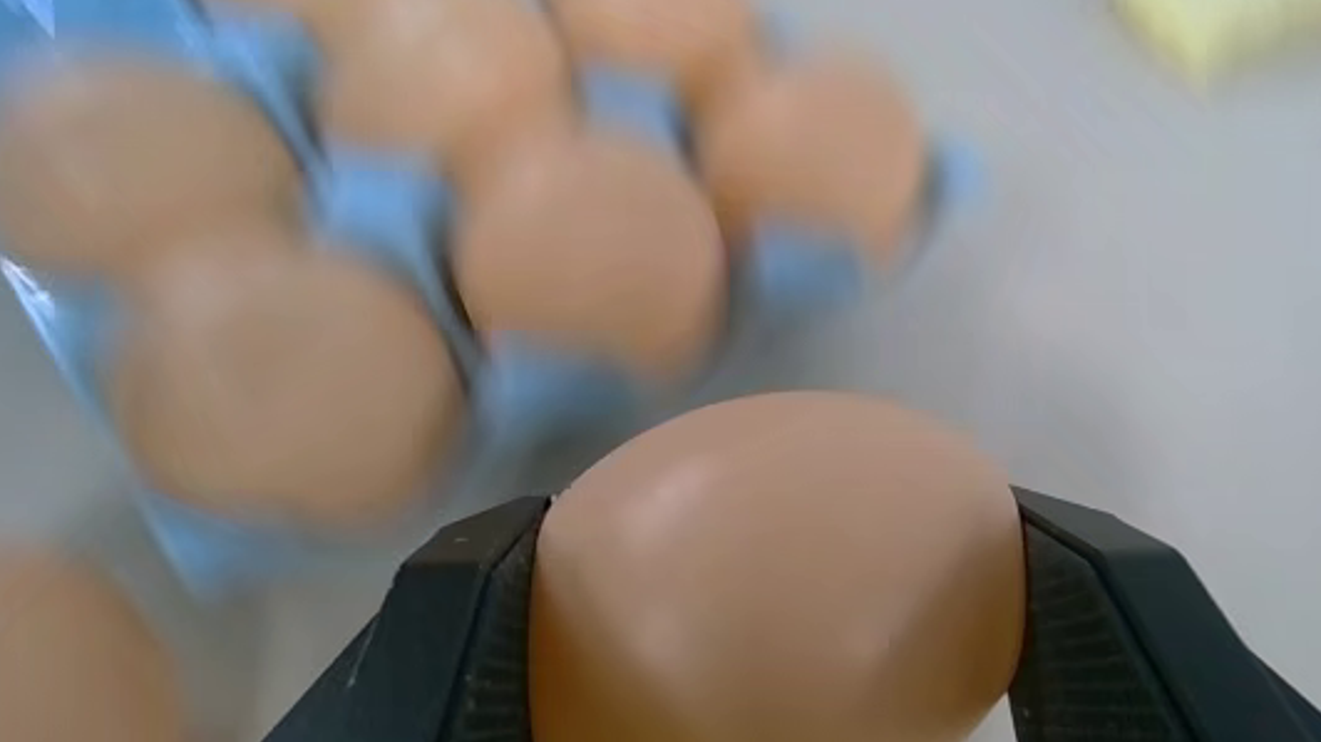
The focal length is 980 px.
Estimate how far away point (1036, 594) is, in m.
0.086
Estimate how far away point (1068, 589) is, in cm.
7.9
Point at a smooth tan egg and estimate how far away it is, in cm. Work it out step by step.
Location: (775, 586)
Edges: (532, 616), (1024, 616)
Apparent span = 1024 - 532 = 492 px
Real span ≈ 4.3 cm
Depth = focal length × real span / apparent span = 980 × 4.3 / 492 = 8.6 cm
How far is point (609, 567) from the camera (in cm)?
8.2
